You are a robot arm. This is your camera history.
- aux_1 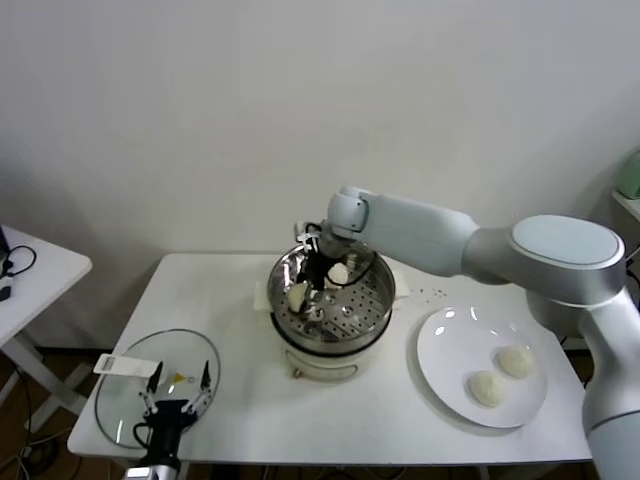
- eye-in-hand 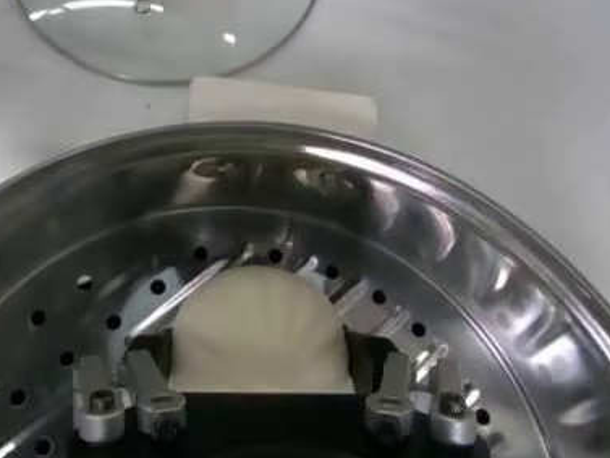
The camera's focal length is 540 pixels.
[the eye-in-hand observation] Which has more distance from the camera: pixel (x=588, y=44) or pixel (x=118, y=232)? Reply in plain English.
From the camera's viewpoint, the farther of pixel (x=118, y=232) and pixel (x=588, y=44) is pixel (x=588, y=44).

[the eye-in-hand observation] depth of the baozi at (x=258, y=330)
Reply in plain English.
The distance between the lens and the baozi at (x=258, y=330) is 0.228 m.

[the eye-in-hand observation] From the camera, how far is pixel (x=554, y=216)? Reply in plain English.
Measured from the camera, pixel (x=554, y=216) is 0.465 m away.

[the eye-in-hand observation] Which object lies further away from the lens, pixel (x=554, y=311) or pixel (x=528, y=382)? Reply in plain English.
Of pixel (x=554, y=311) and pixel (x=528, y=382), the camera is farther from pixel (x=528, y=382).

